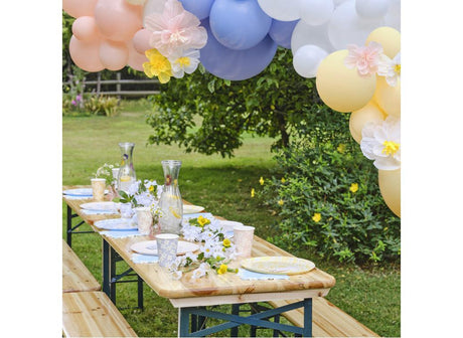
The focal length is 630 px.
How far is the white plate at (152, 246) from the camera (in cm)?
232.6
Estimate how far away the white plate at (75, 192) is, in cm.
377.3
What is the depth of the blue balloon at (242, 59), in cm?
200.4
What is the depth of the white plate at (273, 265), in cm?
215.0
